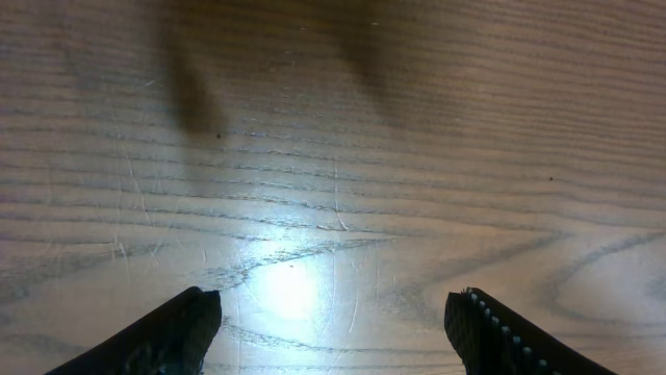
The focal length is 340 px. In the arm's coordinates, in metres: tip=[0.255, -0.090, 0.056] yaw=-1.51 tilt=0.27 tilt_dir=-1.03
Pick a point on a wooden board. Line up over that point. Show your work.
Wooden board: at (336, 159)
Going straight down, the gripper lands at: (298, 214)
Gap right in the picture ≈ 0.018 m
Gap up in the picture ≈ 0.026 m
Picture right, in the arm's axes = (cos(yaw), sin(yaw)) = (cos(-1.51), sin(-1.51)) = (0.061, -0.998)
Picture up, in the arm's axes = (-sin(yaw), cos(yaw)) = (0.998, 0.061)
Move = gap right × picture right + gap up × picture up = 0.018 × (0.061, -0.998) + 0.026 × (0.998, 0.061) = (0.027, -0.016) m
Target = tip + move = (0.255, -0.090) + (0.027, -0.016) = (0.282, -0.106) m
Length of the move = √(0.027² + (-0.016)²) = 0.031 m
Already lined up (within 0.02 m)? 0.031 ≥ 0.02, so no
